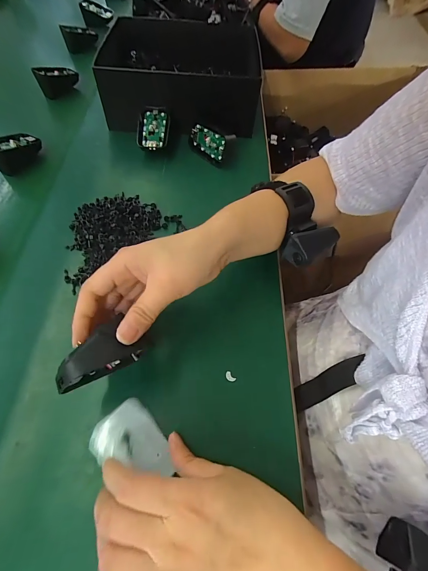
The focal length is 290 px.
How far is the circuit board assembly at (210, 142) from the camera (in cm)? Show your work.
Edges: (189, 135), (224, 152)
True size ≈ 5.8 cm
Size in pixels = √((224 − 189)² + (152 − 135)²) = 39 px
Distance = focal length × true size ÷ size in pixels = 290 × 5.8 ÷ 39 = 43.1 cm
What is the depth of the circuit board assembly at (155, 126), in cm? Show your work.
Edges: (153, 107), (153, 150)
True size ≈ 6.4 cm
Size in pixels = 150 − 107 = 43 px
Distance = focal length × true size ÷ size in pixels = 290 × 6.4 ÷ 43 = 43.2 cm
